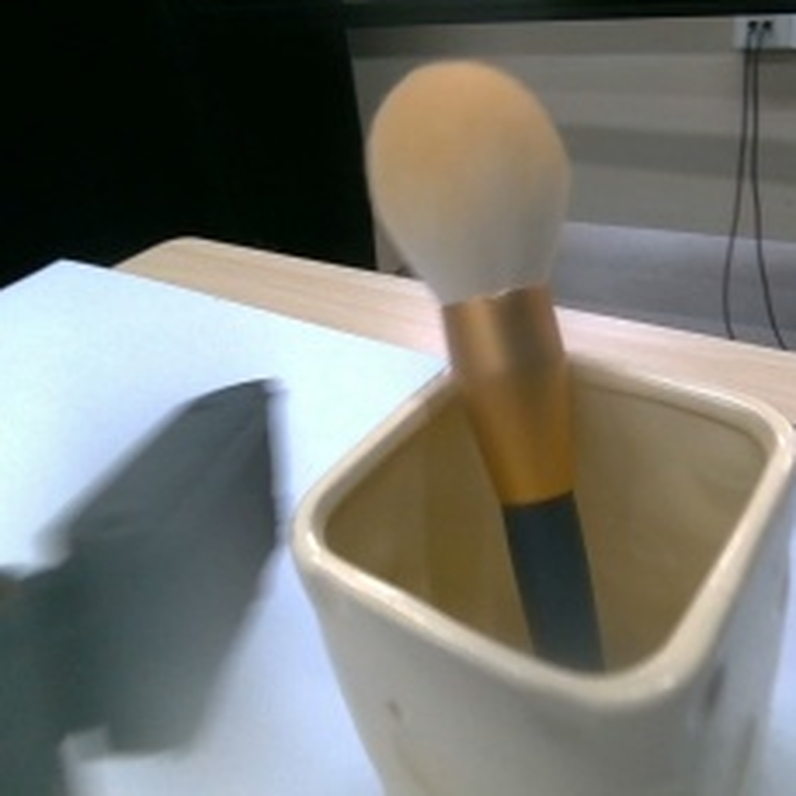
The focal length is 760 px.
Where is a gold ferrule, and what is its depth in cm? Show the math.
Location: (505, 349)
Opposite edges: (493, 297), (543, 500)
Span in pixels = √((543 − 493)² + (500 − 297)²) = 209 px
Physical span ≈ 4.5 cm
Distance = focal length × physical span ÷ span in pixels = 760 × 4.5 ÷ 209 = 16.4 cm
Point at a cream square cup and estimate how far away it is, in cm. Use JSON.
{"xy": [484, 721], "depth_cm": 12.3}
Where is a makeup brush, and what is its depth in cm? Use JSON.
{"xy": [464, 151], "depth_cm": 15.1}
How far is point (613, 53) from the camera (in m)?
1.336
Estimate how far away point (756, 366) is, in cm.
38.1
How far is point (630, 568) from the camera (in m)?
0.192
